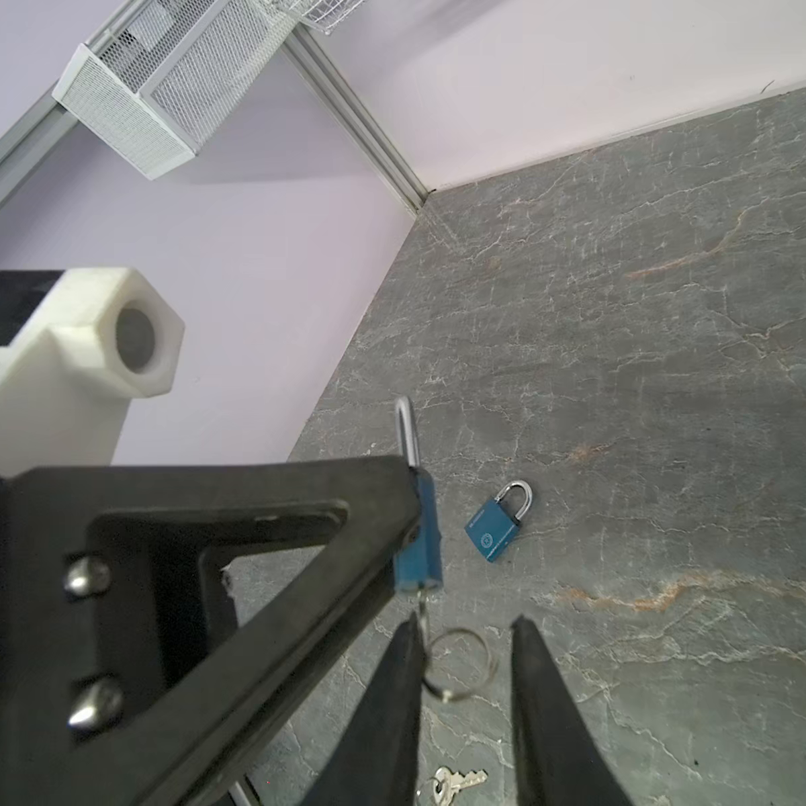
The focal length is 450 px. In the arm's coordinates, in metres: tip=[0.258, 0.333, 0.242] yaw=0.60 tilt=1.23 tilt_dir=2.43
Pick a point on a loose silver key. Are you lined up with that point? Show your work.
Loose silver key: at (455, 778)
Where the gripper would land if lowered straight down: (460, 646)
Offset right in the image: about -0.167 m
Offset up in the image: about -0.020 m
Image right, in the arm's axes = (cos(yaw), sin(yaw)) = (cos(0.60), sin(0.60)) = (0.825, 0.565)
Image up, in the arm's axes = (-sin(yaw), cos(yaw)) = (-0.565, 0.825)
Move = offset right * image right + offset up * image up = -0.167 * (0.825, 0.565) + (-0.020) * (-0.565, 0.825) = (-0.126, -0.111) m
Target = tip + move = (0.258, 0.333) + (-0.126, -0.111) = (0.132, 0.222) m
Distance to move = sqrt((-0.126)^2 + (-0.111)^2) = 0.168 m
Lined up (within 0.02 m)? 0.168 >= 0.02, so no
